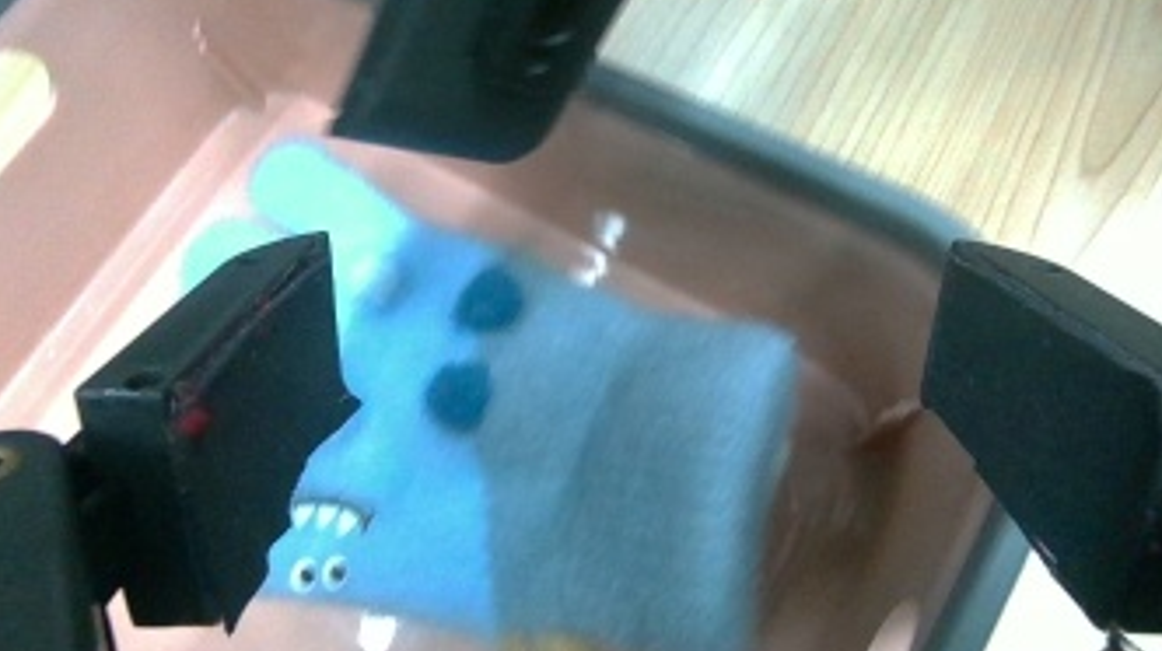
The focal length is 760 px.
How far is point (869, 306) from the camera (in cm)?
14.8
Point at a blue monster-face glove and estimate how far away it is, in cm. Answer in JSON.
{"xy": [533, 491], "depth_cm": 13.7}
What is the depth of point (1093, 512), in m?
0.071
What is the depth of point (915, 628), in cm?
11.1
